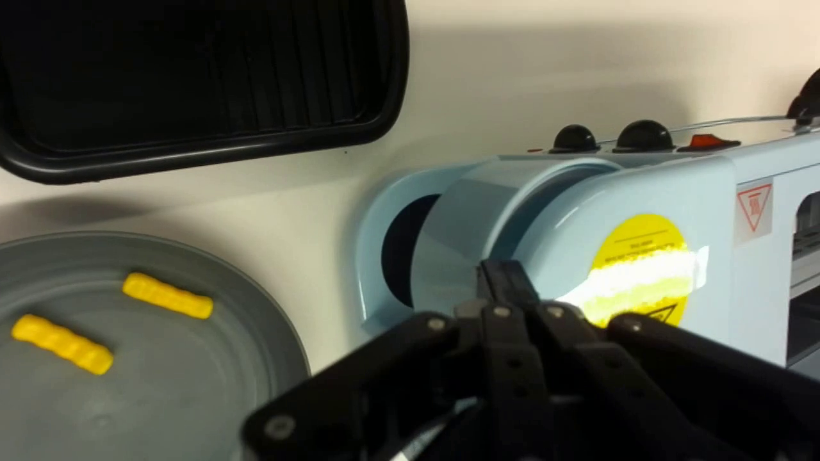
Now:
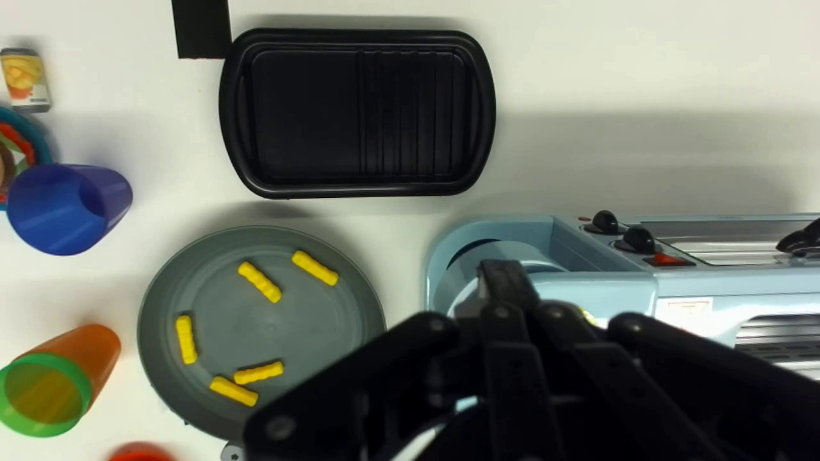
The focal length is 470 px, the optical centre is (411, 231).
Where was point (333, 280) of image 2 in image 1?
[205, 309]
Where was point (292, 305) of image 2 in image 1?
[136, 370]
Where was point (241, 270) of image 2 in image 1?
[20, 331]
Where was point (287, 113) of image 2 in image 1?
[66, 30]
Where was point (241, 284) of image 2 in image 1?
[28, 357]
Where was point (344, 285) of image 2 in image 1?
[225, 313]
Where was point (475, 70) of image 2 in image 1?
out of view
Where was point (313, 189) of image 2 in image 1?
[143, 157]
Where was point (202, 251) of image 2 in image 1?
out of view
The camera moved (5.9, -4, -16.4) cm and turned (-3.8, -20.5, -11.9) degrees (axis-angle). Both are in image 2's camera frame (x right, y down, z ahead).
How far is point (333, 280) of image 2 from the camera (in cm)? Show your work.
In image 1: (205, 309)
Lens distortion: small
Without the rotation = (205, 309) rotated by (3.8, 20.5, 11.9) degrees = (377, 248)
Parallax in x = 377 − 333 = 44 px
Pixels from centre = 377 − 411 = -34 px
Depth = (focal length × move right − pixels from centre × move ahead) ÷ parallax = (470 × 5.9 − (-34) × (-16.4)) ÷ 44 = (2773 − 557.6) ÷ 44 = 2215.4 ÷ 44 = 50.4 cm
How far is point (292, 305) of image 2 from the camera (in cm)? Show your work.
In image 1: (136, 370)
Lens distortion: small
Without the rotation = (136, 370) rotated by (3.8, 20.5, 11.9) degrees = (315, 286)
Parallax in x = 315 − 292 = 23 px
Pixels from centre = 315 − 411 = -96 px
Depth = (focal length × move right − pixels from centre × move ahead) ÷ parallax = (470 × 5.9 − (-96) × (-16.4)) ÷ 23 = (2773 − 1574.4) ÷ 23 = 1198.6 ÷ 23 = 52.1 cm
